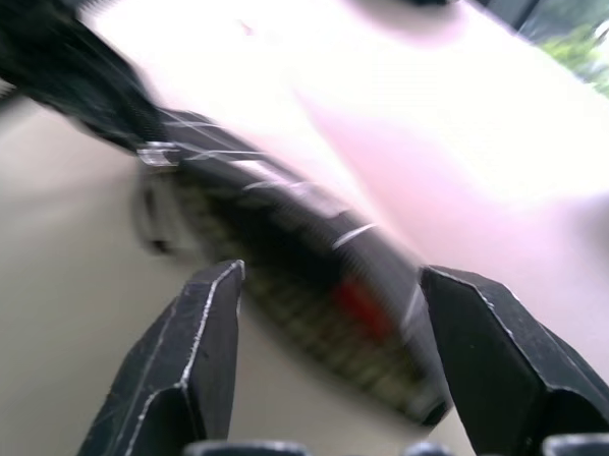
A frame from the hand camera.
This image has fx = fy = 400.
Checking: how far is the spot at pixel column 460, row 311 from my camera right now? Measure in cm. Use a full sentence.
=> From the lens, the spot at pixel column 460, row 311 is about 8.1 centimetres away.
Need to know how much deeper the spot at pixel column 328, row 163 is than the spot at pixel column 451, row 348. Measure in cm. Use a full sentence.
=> The distance from the camera to the spot at pixel column 328, row 163 exceeds that to the spot at pixel column 451, row 348 by 20.8 centimetres.
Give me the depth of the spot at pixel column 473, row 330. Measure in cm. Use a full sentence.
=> Measured from the camera, the spot at pixel column 473, row 330 is 7.6 centimetres away.
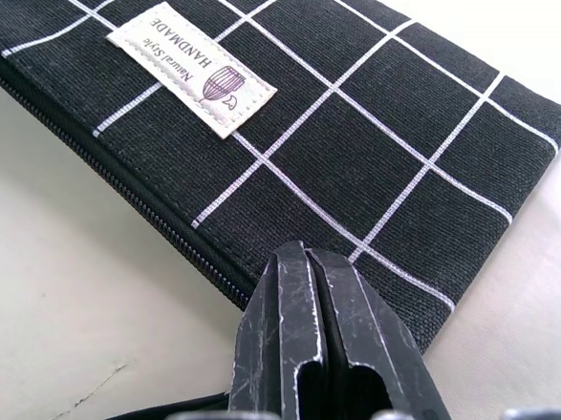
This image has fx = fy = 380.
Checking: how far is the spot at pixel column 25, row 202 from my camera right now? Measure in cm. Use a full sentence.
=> From the lens, the spot at pixel column 25, row 202 is about 12.7 centimetres away.
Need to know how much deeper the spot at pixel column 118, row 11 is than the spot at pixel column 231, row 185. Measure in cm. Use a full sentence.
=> The distance from the camera to the spot at pixel column 118, row 11 exceeds that to the spot at pixel column 231, row 185 by 2.1 centimetres.
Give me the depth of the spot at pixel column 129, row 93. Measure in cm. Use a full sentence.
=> Measured from the camera, the spot at pixel column 129, row 93 is 11.8 centimetres away.
